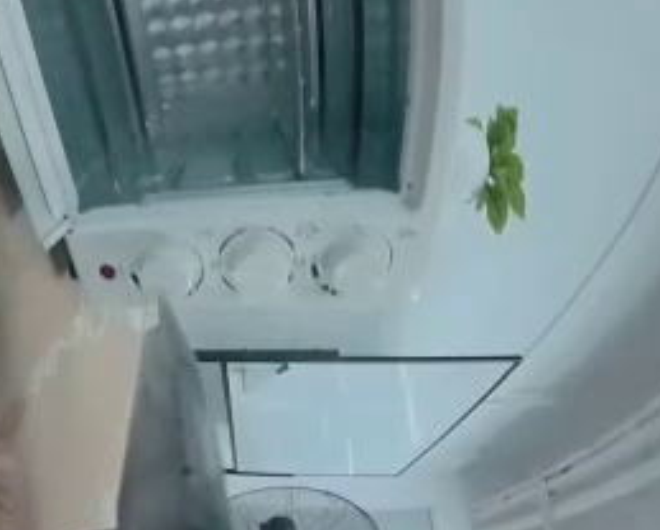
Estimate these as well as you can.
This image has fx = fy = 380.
Say which is more distant from the camera: the spot at pixel <256, 401> or the spot at pixel <100, 146>. Answer in a sentence. Of the spot at pixel <256, 401> and the spot at pixel <100, 146>, the one sitting further away is the spot at pixel <256, 401>.
For this image, determine the depth of the spot at pixel <222, 245>. Give it in centimetres. Answer in a sentence. Along the camera's viewing axis, the spot at pixel <222, 245> is 24.5 cm out.
Depth to the spot at pixel <220, 182>, please. Give it in centimetres. Answer in a sentence. The scene depth at the spot at pixel <220, 182> is 25.6 cm.
The spot at pixel <80, 378> to the spot at pixel <220, 182>, how far? Give it in centimetres. Answer in a sentence. The direct distance between the spot at pixel <80, 378> and the spot at pixel <220, 182> works out to 19.9 cm.
How far is the spot at pixel <363, 131> from where the picture was taken? Give it in centimetres. Answer in a sentence. Measured from the camera, the spot at pixel <363, 131> is 27.3 cm away.
Judging from the image, how far is the spot at pixel <100, 146> from the spot at pixel <363, 131>? Give it in centimetres. Answer in a sentence. Taking depth into account, the spot at pixel <100, 146> and the spot at pixel <363, 131> are 18.1 cm apart.
Let me know the depth of the spot at pixel <80, 378>. Give it in centimetres. Answer in a sentence. The range from the camera to the spot at pixel <80, 378> is 26.2 cm.
So how far away from us is the spot at pixel <62, 319> in this picture? Give it in centimetres. Answer in a sentence. Looking through the camera, the spot at pixel <62, 319> is about 24.0 cm away.
